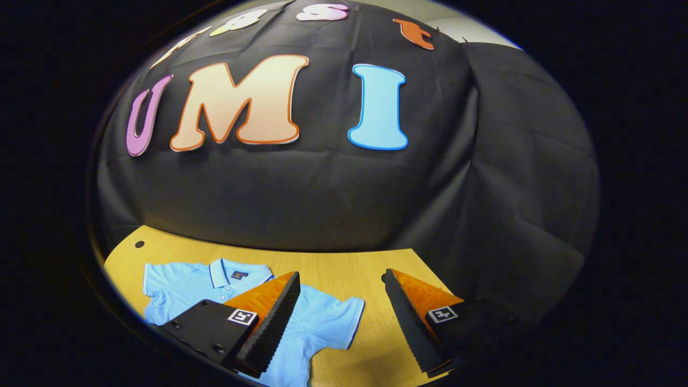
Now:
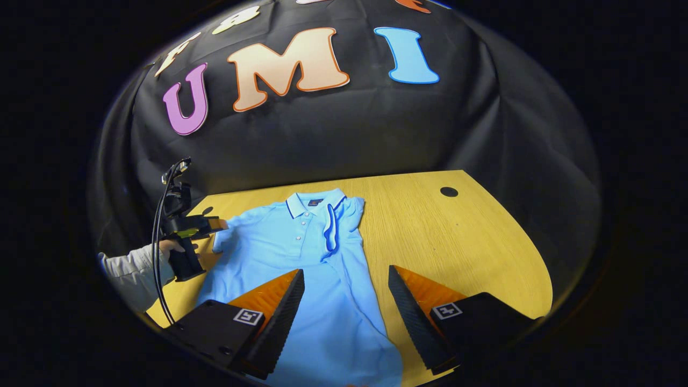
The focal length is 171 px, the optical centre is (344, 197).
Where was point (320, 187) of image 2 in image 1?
[248, 258]
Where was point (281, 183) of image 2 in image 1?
[211, 239]
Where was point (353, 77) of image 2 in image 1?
[304, 132]
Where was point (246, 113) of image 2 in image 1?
[182, 153]
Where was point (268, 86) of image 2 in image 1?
[208, 126]
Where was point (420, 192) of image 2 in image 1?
[358, 278]
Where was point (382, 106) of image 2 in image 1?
[330, 176]
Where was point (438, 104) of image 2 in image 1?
[399, 176]
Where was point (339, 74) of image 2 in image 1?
[289, 126]
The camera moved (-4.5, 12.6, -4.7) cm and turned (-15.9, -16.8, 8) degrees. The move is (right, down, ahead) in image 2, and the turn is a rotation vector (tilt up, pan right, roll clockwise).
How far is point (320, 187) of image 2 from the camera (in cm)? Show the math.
Match in image 1: (248, 258)
Lens distortion: too large to triangulate
Estimated depth ≈ 55.0 cm
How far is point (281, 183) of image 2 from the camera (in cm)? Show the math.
Match in image 1: (211, 239)
Lens distortion: too large to triangulate
Estimated depth ≈ 58.5 cm
